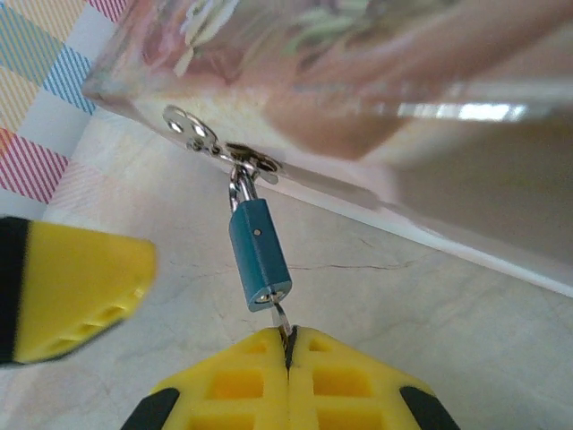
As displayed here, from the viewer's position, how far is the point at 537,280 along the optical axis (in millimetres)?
89

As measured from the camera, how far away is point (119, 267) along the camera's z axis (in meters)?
0.136

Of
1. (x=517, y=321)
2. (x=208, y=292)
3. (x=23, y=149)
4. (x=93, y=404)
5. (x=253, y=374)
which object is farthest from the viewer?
(x=23, y=149)

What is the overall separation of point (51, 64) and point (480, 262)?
707 mm

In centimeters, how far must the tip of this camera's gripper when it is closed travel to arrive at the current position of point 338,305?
4.3

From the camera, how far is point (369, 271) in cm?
12.7

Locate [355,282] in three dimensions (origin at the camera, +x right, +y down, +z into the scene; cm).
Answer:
(2.7, 2.4, 12.9)

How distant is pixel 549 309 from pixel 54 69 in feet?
2.371

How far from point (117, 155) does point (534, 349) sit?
0.407 m

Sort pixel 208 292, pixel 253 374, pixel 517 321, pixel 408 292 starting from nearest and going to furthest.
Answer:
pixel 253 374
pixel 517 321
pixel 408 292
pixel 208 292

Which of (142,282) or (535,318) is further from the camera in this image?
(142,282)

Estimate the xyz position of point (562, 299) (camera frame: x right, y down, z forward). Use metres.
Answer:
(0.071, 0.021, 0.088)

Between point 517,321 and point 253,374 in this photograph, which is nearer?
point 253,374

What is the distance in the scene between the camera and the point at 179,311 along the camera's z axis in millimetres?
198

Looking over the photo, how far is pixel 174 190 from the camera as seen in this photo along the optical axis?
10.27 inches

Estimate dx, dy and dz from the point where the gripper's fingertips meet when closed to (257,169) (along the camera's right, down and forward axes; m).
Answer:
(-0.009, -0.048, 0.008)

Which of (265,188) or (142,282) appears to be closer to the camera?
(142,282)

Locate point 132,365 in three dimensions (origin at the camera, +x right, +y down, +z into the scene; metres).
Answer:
(-0.090, 0.090, 0.210)

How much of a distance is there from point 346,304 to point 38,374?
31.5cm

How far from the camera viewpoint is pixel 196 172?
247 mm

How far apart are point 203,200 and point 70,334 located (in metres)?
0.111

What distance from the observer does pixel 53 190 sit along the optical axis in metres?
0.598

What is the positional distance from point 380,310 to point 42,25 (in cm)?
70.9

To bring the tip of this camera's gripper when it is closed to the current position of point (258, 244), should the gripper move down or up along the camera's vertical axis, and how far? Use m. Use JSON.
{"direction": "up", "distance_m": 0.028}

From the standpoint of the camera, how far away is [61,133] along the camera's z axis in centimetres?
59.9

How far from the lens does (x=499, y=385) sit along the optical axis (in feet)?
0.294

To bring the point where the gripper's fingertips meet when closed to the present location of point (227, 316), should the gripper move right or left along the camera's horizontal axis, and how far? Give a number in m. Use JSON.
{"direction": "left", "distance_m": 0.028}
